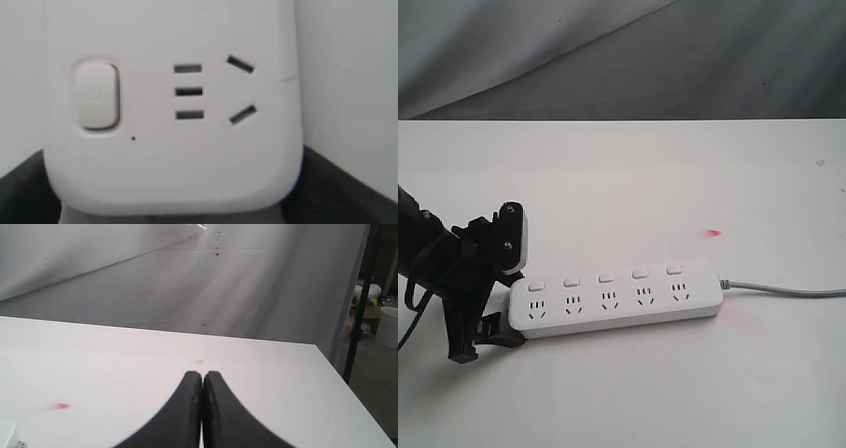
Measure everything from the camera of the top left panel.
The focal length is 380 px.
Measured end to end, the end switch at pixel x=95, y=93 is approximately 18 mm.
To fit around the end switch at pixel x=95, y=93, the fingers should spread 11 mm.
The power strip at pixel x=171, y=75 lies at a distance from the end switch at pixel x=95, y=93 of about 20 mm.
